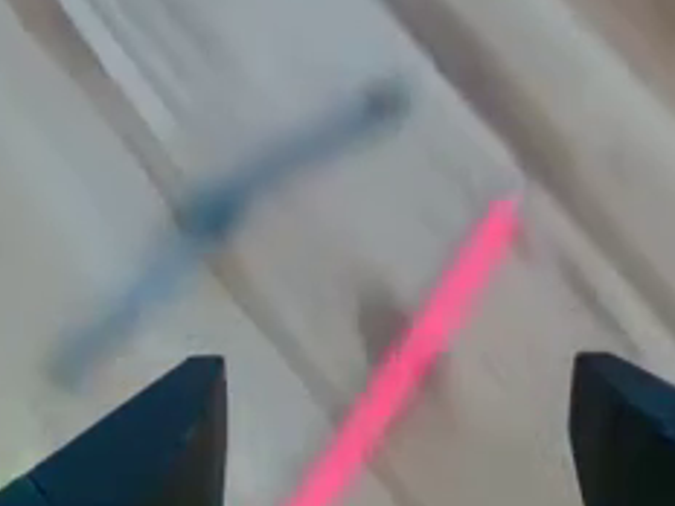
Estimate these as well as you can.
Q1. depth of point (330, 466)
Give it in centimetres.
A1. Close to 29.3 centimetres.

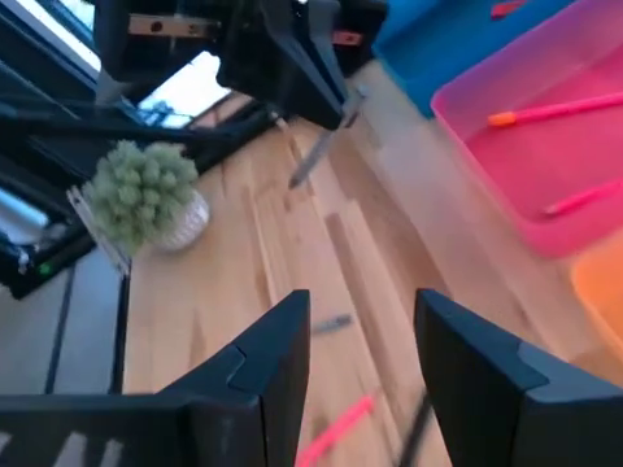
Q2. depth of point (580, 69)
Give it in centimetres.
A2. Close to 41.3 centimetres.

